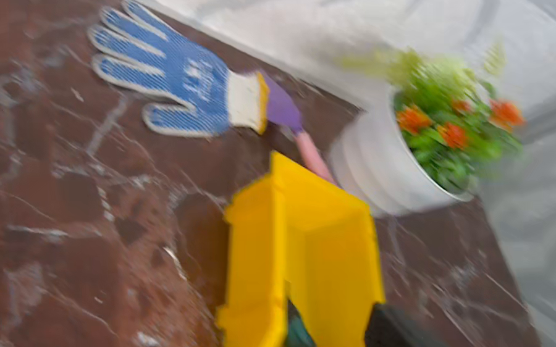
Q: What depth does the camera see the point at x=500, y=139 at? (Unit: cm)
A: 47.5
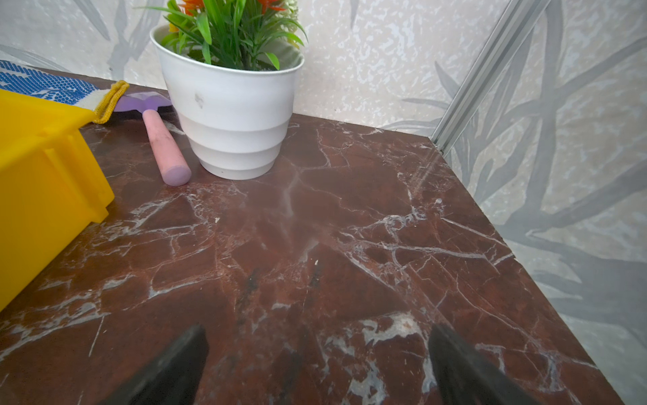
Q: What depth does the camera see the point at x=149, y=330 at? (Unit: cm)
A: 15.1
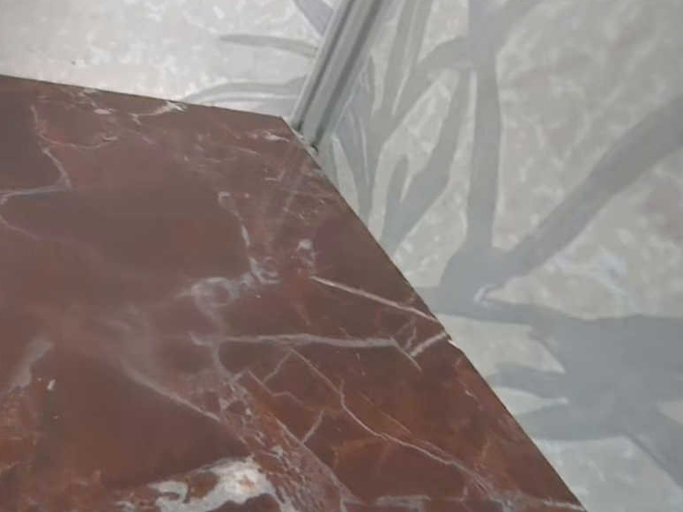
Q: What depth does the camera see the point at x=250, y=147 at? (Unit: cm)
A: 47.8
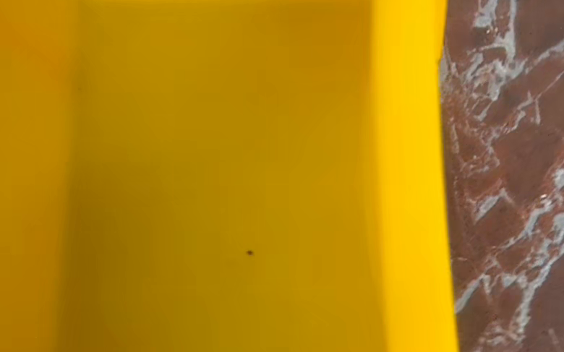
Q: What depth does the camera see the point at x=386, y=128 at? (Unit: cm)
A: 7.5
